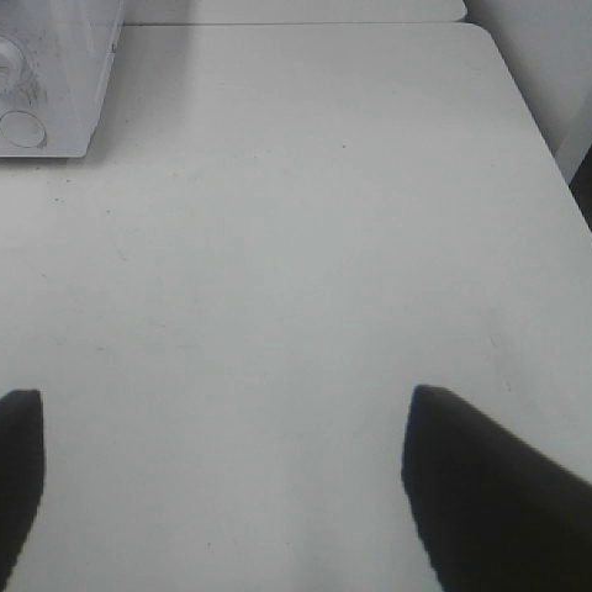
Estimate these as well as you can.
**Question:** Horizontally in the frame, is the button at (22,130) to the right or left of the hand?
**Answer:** Left

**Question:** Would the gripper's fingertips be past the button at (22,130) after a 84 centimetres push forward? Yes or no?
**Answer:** Yes

